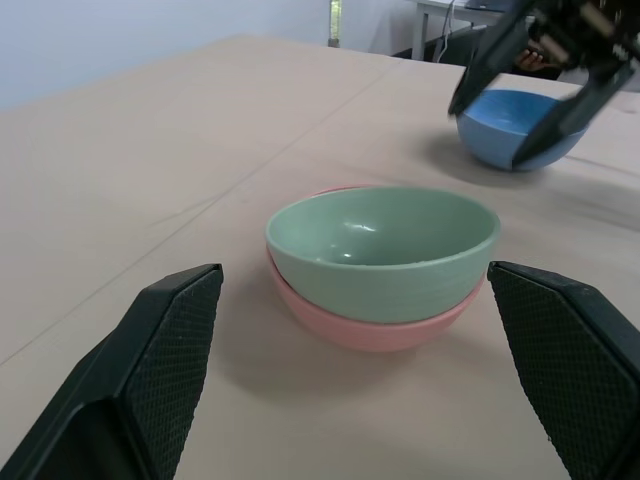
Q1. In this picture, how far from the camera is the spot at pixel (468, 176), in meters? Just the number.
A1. 0.416

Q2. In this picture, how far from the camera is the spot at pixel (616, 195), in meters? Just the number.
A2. 0.395

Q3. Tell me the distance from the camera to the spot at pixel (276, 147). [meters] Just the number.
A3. 0.468

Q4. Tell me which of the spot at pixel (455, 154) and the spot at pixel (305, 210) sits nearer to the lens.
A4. spot at pixel (305, 210)

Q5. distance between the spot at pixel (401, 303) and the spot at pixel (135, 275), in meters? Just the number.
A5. 0.213

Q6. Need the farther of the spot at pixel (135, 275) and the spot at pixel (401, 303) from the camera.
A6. spot at pixel (135, 275)

